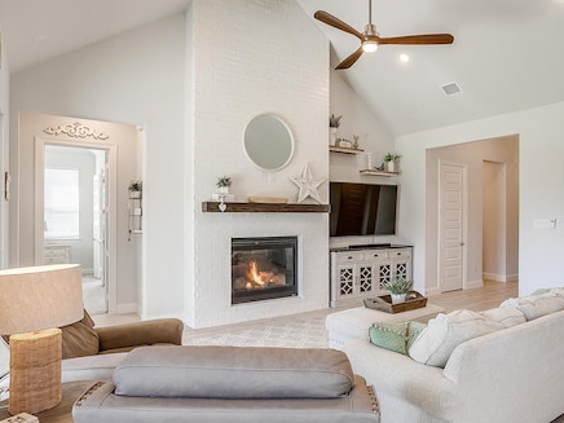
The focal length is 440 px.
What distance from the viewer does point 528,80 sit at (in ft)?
16.1

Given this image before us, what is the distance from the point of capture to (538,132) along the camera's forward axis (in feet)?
17.1

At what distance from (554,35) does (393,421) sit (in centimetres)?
419

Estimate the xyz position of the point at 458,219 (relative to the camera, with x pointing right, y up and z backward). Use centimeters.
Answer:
(304, -13, -727)

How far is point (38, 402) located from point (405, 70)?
5.43 meters

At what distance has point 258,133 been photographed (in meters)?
5.47

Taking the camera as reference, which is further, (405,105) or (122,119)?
(405,105)

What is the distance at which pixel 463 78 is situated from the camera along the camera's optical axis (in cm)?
533

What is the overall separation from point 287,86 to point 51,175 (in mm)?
5115

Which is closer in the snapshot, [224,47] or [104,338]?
[104,338]

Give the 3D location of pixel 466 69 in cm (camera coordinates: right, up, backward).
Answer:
(225, 174, -519)

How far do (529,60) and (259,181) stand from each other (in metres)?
3.40

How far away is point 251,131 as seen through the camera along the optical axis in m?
5.44

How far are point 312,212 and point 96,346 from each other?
347cm

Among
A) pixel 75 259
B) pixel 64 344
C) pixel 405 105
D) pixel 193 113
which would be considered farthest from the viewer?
pixel 75 259

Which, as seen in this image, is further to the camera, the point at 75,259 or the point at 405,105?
the point at 75,259

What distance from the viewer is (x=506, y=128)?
5566 mm

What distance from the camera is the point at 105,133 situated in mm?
5577

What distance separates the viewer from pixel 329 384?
1259 millimetres

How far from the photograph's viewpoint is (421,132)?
6.78 metres

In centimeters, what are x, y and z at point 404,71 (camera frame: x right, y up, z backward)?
(164, 187, -577)

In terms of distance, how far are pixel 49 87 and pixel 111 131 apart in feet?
3.07

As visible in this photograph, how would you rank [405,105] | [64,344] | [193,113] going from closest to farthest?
[64,344], [193,113], [405,105]
